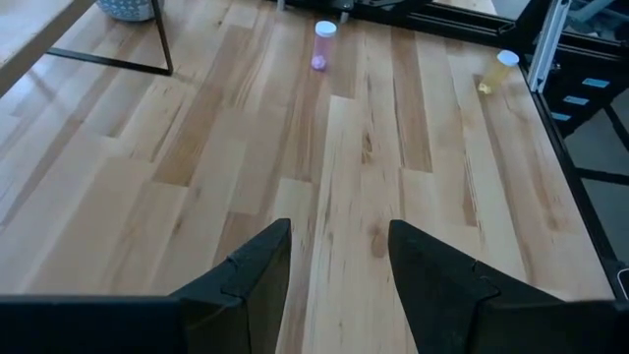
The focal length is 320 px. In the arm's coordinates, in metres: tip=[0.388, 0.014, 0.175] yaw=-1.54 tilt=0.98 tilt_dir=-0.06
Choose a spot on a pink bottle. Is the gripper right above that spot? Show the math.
Pink bottle: pixel (326, 28)
Spot straight below the gripper: (297, 335)
Error right in the image ≈ 0.018 m
Error up in the image ≈ 0.346 m
Image right, in the arm's axes = (cos(yaw), sin(yaw)) = (cos(-1.54), sin(-1.54)) = (0.031, -1.000)
Image up, in the arm's axes = (-sin(yaw), cos(yaw)) = (1.000, 0.031)
Move = error right * image right + error up * image up = 0.018 * (0.031, -1.000) + 0.346 * (1.000, 0.031) = (0.347, -0.007) m
Goal = tip + move = (0.388, 0.014) + (0.347, -0.007) = (0.735, 0.007) m
Distance to move = sqrt(0.347^2 + (-0.007)^2) = 0.347 m
Lined up (within 0.02 m)? 0.347 >= 0.02, so no
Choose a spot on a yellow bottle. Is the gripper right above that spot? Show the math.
Yellow bottle: pixel (507, 59)
Spot straight below the gripper: (297, 335)
Error right in the image ≈ 0.270 m
Error up in the image ≈ 0.339 m
Image right, in the arm's axes = (cos(yaw), sin(yaw)) = (cos(-1.54), sin(-1.54)) = (0.031, -1.000)
Image up, in the arm's axes = (-sin(yaw), cos(yaw)) = (1.000, 0.031)
Move = error right * image right + error up * image up = 0.270 * (0.031, -1.000) + 0.339 * (1.000, 0.031) = (0.347, -0.259) m
Goal = tip + move = (0.388, 0.014) + (0.347, -0.259) = (0.735, -0.245) m
Distance to move = sqrt(0.347^2 + (-0.259)^2) = 0.433 m
Lined up (within 0.02 m)? 0.433 >= 0.02, so no
